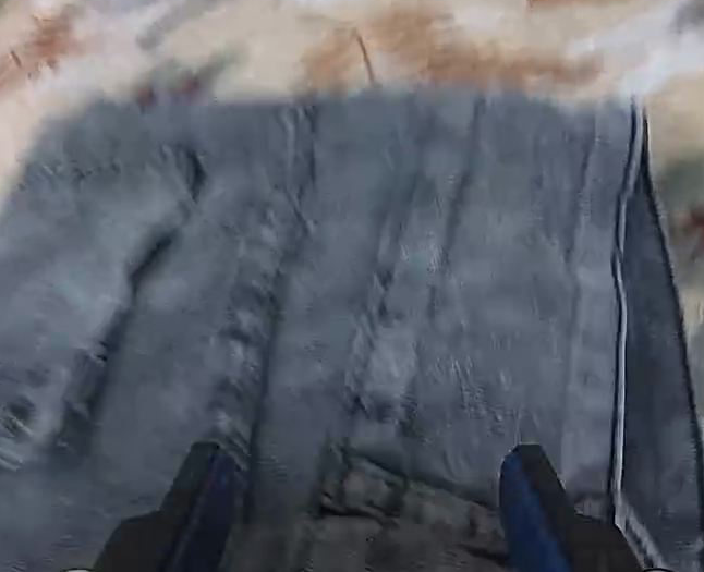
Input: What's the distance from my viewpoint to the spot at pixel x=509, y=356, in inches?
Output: ~6.5in
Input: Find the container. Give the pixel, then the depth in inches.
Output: This photo doesn't show any container.
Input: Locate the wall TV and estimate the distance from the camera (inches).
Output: I can't tell, because I don't see any wall TV.
